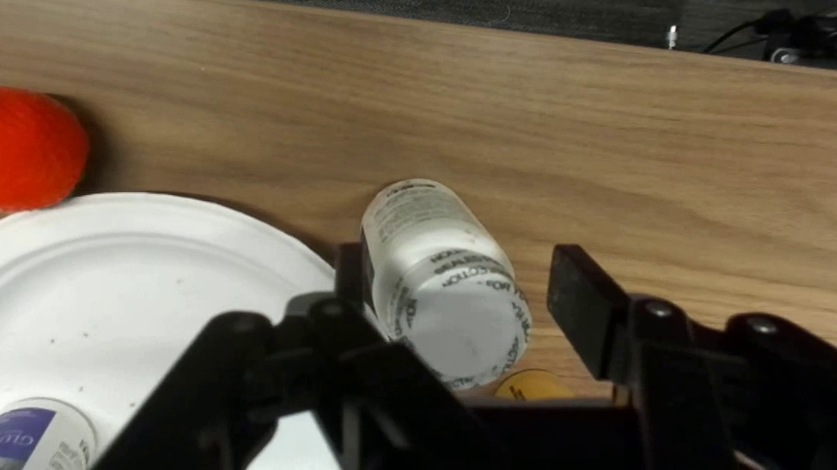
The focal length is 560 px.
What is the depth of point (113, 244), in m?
0.22
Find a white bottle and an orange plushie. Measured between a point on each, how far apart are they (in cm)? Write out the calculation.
White bottle: pixel (439, 264), depth ≈ 15.8 cm
Orange plushie: pixel (10, 148), depth ≈ 17.7 cm
Difference across the image ≈ 13.7 cm
Depth difference = 17.7 − 15.8 = 1.9 cm
Total distance = √(difference across the image² + depth difference²) = √(13.7² + 1.9²) = 13.8 cm
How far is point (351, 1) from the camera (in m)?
1.29
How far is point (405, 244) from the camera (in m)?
0.17
